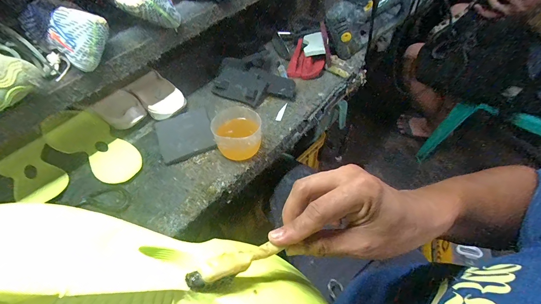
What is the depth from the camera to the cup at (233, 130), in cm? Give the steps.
Opposite edges: (236, 105), (237, 161)
Actual size across the line of sight: about 11.4 cm
Size in the image = sqrt((237 - 236)^2 + (161 - 105)^2) = 56 px
Focal length: about 270 px
Depth = focal length * actual size / size in the image = 270 * 11.4 / 56 = 55.0 cm
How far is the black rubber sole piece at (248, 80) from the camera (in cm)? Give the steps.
Opposite edges: (219, 70), (294, 100)
Actual size across the line of sight: about 19.4 cm
Size in the image = sqrt((294 - 219)^2 + (100 - 70)^2) = 81 px
Depth = focal length * actual size / size in the image = 270 * 19.4 / 81 = 64.7 cm
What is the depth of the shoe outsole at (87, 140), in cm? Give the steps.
Opposite edges: (50, 116), (136, 174)
Actual size across the line of sight: about 23.8 cm
Size in the image = sqrt((136 - 50)^2 + (174 - 116)^2) = 104 px
Depth = focal length * actual size / size in the image = 270 * 23.8 / 104 = 61.8 cm
